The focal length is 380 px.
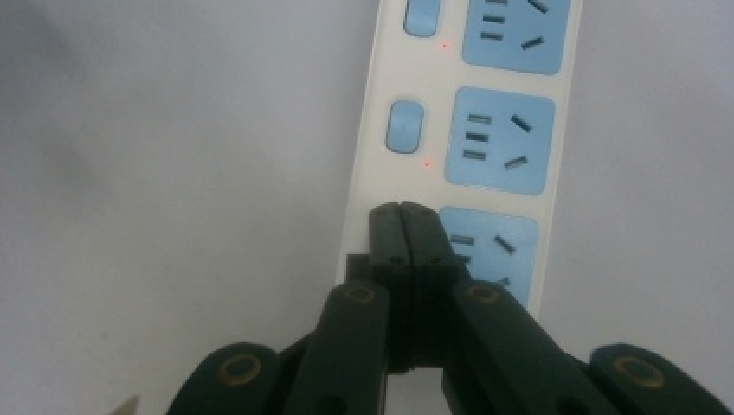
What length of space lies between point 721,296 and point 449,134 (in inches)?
5.29

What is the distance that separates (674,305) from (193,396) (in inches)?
7.25

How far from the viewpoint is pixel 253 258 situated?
0.535 ft

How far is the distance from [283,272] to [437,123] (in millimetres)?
89

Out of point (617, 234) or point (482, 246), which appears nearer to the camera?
point (482, 246)

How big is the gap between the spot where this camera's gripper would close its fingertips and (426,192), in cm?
2.6

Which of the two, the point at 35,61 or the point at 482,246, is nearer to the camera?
the point at 482,246

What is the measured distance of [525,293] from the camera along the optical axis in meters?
0.13

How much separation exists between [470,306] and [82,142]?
18.3 cm

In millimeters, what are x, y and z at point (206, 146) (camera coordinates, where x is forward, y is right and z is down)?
(165, -70, -27)

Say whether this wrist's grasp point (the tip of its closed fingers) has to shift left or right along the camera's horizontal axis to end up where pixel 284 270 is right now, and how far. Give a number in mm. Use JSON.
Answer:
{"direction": "left", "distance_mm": 44}

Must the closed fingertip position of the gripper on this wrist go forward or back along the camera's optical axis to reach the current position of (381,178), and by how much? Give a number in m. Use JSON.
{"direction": "forward", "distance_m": 0.021}

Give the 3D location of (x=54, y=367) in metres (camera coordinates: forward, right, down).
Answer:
(0.164, -0.137, 0.070)

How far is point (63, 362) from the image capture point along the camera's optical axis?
16.4 cm

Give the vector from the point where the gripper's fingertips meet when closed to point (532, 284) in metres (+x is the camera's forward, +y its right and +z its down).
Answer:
(0.016, 0.048, 0.020)

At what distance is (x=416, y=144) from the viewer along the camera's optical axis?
133mm

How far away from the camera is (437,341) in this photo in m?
0.08

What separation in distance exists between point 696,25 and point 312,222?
0.600 feet

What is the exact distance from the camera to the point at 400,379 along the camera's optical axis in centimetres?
15.7

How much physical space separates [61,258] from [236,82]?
0.11 m

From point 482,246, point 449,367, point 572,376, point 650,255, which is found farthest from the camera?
point 650,255

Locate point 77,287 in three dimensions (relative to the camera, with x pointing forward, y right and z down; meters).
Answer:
(0.165, -0.128, 0.036)

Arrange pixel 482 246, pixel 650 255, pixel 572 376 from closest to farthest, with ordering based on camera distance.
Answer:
pixel 572 376, pixel 482 246, pixel 650 255

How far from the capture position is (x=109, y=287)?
0.17 metres

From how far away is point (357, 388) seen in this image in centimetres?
5.0

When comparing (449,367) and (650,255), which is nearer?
(449,367)

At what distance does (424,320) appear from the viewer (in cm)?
8.0
